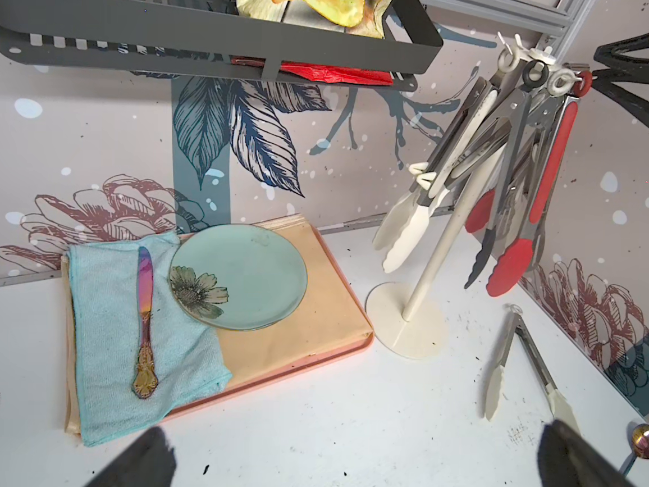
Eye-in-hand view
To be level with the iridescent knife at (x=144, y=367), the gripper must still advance 263 millimeters.
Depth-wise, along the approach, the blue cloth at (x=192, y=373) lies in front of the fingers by 248 millimeters.
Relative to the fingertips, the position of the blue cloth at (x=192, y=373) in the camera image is higher.
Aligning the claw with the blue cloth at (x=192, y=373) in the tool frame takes 176 millimeters left and 241 millimeters down.
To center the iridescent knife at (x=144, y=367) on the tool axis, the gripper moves 239 millimeters left and 248 millimeters down.
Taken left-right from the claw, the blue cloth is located 176 millimeters left.
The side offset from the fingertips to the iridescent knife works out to 239 millimeters left.
